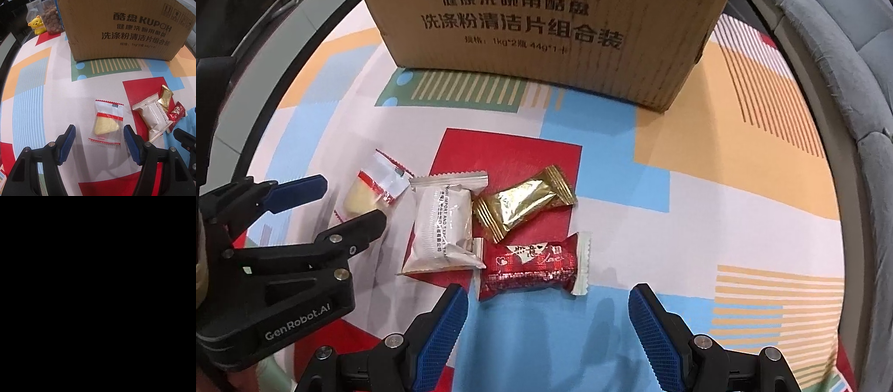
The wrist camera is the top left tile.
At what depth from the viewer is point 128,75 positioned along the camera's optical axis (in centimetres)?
15.6

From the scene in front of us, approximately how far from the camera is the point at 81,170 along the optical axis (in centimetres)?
10.4

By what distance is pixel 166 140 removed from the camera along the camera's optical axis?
0.366 feet

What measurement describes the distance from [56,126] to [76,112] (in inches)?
1.59

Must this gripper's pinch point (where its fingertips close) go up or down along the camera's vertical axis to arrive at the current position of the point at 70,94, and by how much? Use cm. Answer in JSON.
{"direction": "up", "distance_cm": 4.7}

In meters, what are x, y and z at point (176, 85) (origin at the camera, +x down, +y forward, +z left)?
(-0.030, 0.147, -0.172)

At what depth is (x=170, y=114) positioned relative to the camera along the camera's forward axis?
0.373ft

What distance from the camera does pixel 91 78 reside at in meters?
0.16

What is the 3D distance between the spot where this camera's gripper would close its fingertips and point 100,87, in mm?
61

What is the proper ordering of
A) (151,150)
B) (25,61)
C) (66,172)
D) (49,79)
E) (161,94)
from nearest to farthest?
(151,150)
(66,172)
(161,94)
(49,79)
(25,61)

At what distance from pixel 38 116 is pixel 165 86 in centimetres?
24.0

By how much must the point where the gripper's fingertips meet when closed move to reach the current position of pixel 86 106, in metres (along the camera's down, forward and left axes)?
(-0.028, 0.010, 0.020)

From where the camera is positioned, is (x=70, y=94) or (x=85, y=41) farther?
(x=70, y=94)

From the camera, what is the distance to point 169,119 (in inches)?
4.37

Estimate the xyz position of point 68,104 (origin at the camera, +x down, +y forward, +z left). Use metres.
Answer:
(0.009, 0.142, 0.047)

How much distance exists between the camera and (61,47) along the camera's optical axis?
0.20 metres

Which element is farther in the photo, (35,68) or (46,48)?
(46,48)

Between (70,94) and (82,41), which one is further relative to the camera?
(70,94)

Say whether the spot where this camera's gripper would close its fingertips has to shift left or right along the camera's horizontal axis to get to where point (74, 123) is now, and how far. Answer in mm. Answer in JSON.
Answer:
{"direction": "left", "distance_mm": 37}

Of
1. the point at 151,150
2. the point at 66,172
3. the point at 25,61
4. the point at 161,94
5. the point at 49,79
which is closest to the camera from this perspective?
the point at 151,150

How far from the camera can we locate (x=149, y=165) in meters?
0.05

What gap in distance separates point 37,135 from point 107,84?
0.489 ft

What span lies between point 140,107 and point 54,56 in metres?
0.21

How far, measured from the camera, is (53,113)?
13.8cm

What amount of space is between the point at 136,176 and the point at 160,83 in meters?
0.17

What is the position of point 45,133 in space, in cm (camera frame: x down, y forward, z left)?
(5.7, 12.6, 8.7)

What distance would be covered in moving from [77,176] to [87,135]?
72mm
